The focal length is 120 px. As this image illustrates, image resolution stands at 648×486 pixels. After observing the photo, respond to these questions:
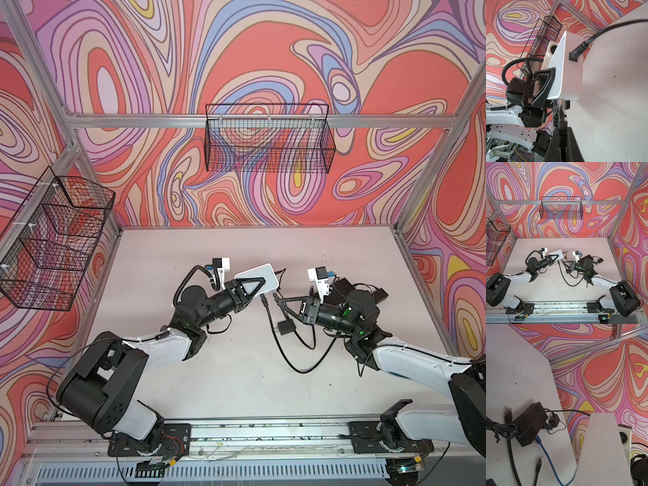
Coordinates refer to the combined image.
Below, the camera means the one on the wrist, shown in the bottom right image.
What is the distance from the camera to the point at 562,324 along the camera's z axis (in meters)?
0.574

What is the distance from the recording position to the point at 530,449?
389 millimetres

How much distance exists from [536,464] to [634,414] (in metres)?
0.545

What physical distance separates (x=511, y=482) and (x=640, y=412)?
0.639 m

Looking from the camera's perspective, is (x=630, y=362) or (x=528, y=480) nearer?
(x=528, y=480)

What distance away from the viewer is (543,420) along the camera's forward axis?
450mm

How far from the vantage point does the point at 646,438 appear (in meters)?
0.576

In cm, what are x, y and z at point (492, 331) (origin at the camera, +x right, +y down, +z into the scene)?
(-20.1, -19.9, 41.9)

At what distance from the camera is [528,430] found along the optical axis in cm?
36.5

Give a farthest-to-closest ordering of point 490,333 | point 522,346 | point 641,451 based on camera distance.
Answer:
point 641,451 → point 522,346 → point 490,333

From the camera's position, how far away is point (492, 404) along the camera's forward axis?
1.097 ft

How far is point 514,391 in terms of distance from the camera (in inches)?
16.40

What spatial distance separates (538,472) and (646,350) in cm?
79.7

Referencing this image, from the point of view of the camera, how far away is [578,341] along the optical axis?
0.700 meters

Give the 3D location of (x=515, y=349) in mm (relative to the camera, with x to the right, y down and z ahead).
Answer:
(-169, -182, 485)

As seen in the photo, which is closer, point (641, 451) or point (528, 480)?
point (528, 480)

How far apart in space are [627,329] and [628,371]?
238 mm
